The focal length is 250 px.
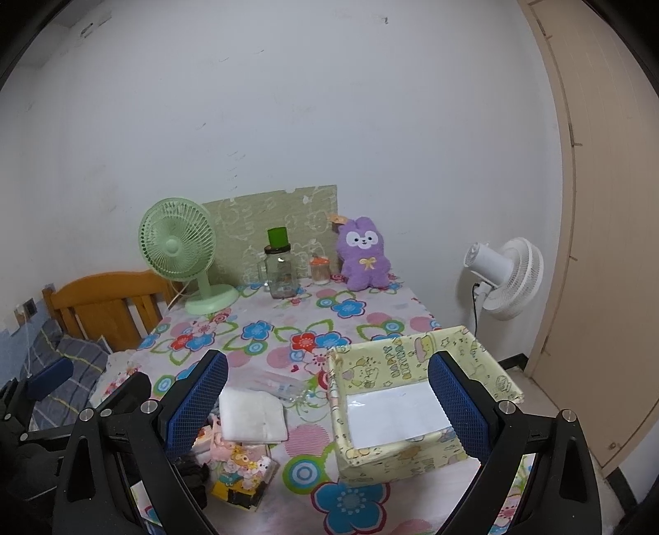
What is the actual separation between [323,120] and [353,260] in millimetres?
430

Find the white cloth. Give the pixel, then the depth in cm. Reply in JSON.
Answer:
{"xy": [251, 416], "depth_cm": 26.7}

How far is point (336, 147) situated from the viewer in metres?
0.678

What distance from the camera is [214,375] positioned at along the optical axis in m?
0.095

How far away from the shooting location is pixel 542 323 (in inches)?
37.55

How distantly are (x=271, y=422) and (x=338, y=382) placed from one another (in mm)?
104

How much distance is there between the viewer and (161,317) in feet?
2.682

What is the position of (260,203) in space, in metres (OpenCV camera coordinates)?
(-0.201, -0.238, 0.722)

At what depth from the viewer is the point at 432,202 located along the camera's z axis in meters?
0.761

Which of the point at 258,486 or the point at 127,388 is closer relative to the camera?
the point at 127,388

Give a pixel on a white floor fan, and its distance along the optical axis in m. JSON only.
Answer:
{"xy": [507, 275], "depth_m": 0.657}

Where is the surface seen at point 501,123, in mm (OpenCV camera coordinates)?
(657, -599, 650)

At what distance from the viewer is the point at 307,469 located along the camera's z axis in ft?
0.793

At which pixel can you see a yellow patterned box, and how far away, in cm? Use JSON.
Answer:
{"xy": [416, 407], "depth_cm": 30.3}

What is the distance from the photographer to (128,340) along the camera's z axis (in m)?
0.813

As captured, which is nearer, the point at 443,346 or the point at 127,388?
the point at 127,388

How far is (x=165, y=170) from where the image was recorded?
638 mm

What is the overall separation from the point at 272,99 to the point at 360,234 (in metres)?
0.494

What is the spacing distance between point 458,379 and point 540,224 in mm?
1188
